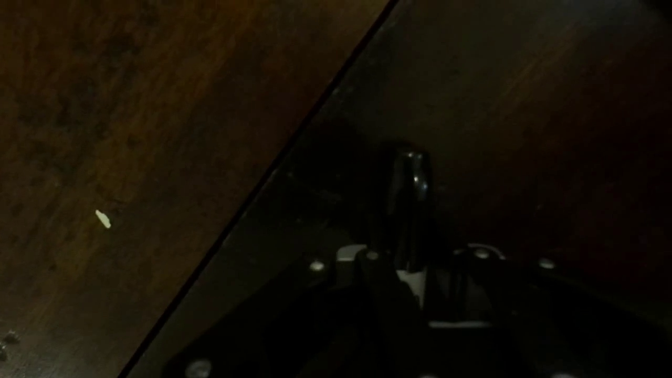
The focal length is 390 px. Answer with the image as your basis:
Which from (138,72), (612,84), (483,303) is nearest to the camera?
(483,303)

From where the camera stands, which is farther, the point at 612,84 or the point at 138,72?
the point at 612,84

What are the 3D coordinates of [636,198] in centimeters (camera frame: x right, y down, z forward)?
(14.8, 0.3, 19.1)

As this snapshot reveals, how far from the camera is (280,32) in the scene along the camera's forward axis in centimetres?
15.2

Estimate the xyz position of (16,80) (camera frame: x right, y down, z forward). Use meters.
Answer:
(-0.124, -0.043, 0.149)

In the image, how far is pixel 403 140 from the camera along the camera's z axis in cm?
17.0

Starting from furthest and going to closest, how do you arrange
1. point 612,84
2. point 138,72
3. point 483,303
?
point 612,84 → point 138,72 → point 483,303

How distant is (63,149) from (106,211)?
0.03 meters

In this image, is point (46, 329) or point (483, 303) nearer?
point (483, 303)

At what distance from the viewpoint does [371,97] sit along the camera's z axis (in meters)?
0.16

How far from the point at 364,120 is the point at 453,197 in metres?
0.06

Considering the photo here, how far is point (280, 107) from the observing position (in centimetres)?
16.0

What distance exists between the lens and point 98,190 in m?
0.16

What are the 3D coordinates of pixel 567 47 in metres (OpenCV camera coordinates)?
(0.098, -0.062, 0.165)

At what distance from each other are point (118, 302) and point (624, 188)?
9.75 inches

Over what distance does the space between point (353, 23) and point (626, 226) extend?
6.66 inches

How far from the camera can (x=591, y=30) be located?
0.16m

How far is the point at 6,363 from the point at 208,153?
0.14 m

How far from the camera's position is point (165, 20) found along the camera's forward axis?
0.15 m

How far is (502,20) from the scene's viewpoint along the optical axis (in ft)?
0.52

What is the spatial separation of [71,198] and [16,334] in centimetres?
7.4

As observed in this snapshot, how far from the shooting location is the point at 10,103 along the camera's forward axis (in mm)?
151
